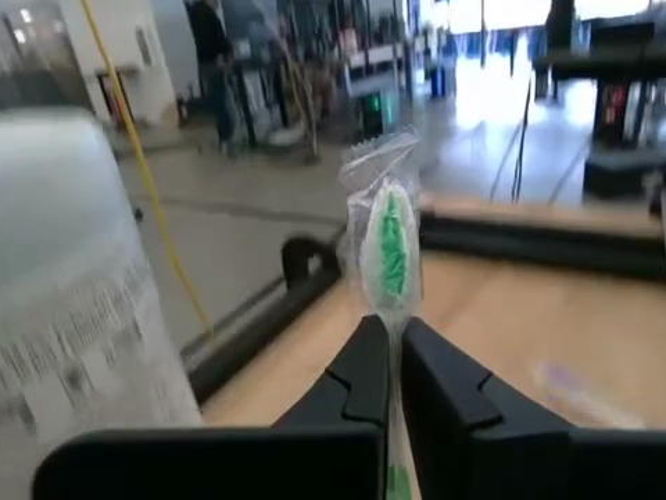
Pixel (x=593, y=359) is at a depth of thirty-one centimetres.
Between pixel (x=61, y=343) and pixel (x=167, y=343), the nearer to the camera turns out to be pixel (x=61, y=343).
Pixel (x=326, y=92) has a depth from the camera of four hundred fifty-five centimetres.
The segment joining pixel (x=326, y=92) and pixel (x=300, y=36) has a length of fifty-seven centimetres.
